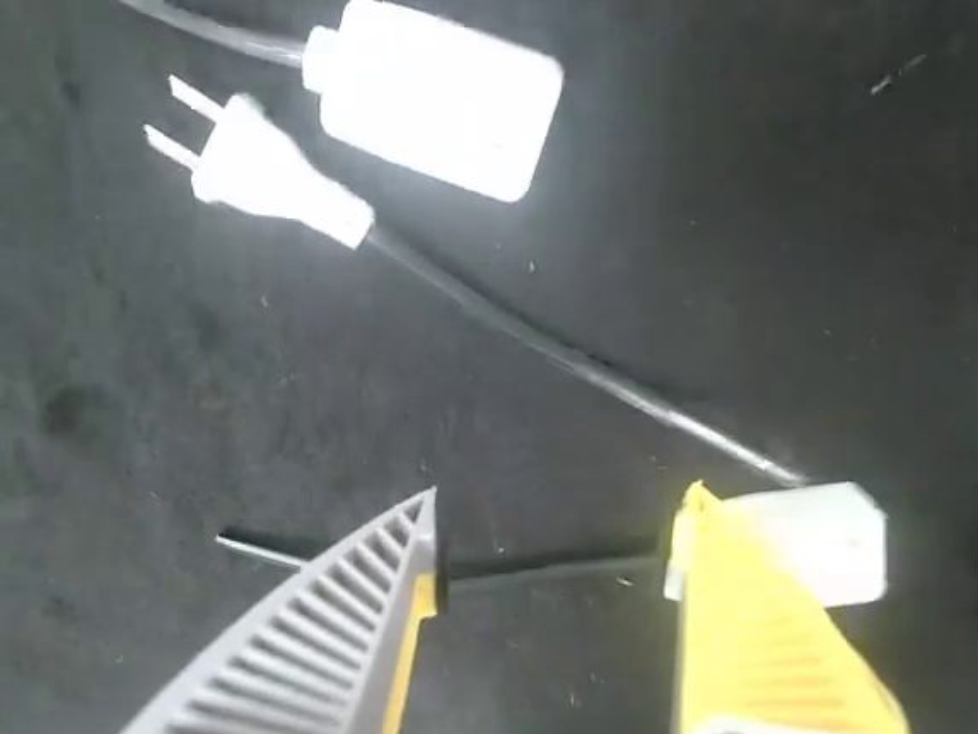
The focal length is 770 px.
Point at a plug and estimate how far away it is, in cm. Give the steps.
Pixel: (251, 169)
Edges: (225, 204), (286, 137)
Span in the image = √((286 - 225)² + (204 - 137)²) = 91 px
Actual span ≈ 2.2 cm
Depth = focal length · actual span / span in the image = 770 · 2.2 / 91 = 18.6 cm
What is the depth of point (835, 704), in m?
0.078
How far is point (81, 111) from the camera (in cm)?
18.2
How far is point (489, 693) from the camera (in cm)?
23.9
